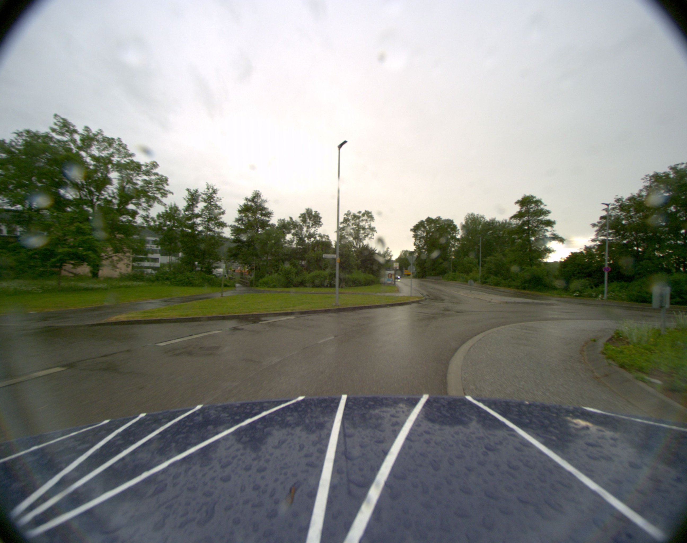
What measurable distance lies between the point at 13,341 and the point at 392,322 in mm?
11159

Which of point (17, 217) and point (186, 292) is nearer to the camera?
point (186, 292)

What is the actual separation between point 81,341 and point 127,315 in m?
4.51

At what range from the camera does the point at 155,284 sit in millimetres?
25291

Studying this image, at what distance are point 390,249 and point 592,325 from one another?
4252cm

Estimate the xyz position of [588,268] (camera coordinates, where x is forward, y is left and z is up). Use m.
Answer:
(25.78, -26.08, 0.56)

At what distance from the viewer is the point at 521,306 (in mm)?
15357

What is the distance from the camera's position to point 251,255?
38803 millimetres

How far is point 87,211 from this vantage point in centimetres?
2196

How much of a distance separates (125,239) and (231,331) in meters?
24.3

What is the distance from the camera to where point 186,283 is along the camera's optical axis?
26.5 metres

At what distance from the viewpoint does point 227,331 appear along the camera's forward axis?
7.44m

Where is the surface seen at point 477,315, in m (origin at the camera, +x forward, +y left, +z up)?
(11.80, -6.50, -2.00)

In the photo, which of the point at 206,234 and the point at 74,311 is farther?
the point at 206,234

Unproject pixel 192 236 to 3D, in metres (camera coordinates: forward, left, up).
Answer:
(30.21, 19.05, 4.67)

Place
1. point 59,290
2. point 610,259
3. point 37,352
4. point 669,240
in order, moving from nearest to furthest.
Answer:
1. point 37,352
2. point 59,290
3. point 669,240
4. point 610,259

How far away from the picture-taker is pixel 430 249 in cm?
7192

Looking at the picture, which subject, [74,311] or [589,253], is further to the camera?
[589,253]

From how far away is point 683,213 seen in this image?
1854 centimetres

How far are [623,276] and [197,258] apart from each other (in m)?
46.8

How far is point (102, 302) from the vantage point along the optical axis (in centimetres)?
1342

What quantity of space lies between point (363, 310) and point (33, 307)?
605 inches

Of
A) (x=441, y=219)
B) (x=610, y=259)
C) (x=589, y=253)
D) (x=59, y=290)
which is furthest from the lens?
(x=441, y=219)
